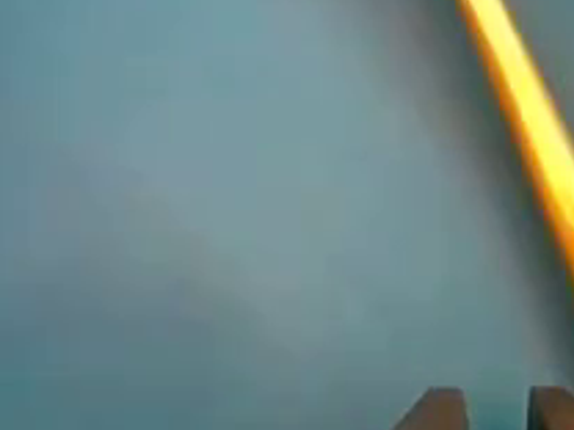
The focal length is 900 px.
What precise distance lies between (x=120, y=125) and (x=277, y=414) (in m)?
0.04

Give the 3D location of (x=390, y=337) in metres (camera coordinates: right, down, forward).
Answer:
(0.014, 0.016, 0.116)

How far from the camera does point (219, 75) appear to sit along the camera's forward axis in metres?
0.13

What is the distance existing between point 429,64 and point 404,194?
0.02 metres

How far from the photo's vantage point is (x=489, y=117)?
0.12 metres

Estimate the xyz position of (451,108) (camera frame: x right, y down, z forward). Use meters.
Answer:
(0.022, -0.014, 0.118)

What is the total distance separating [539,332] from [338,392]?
27mm

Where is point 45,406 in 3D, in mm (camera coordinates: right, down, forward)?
(-31, 26, 124)

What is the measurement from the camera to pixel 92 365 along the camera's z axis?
123 mm

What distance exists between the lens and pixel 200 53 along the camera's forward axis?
0.13 metres

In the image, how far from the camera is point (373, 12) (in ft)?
0.41

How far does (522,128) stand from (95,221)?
5.8 centimetres

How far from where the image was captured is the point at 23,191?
0.422 ft

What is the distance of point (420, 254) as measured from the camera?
0.380ft

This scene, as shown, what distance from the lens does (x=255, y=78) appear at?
0.12m

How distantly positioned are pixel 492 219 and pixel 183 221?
0.04 meters

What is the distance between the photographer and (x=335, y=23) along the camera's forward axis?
125 millimetres
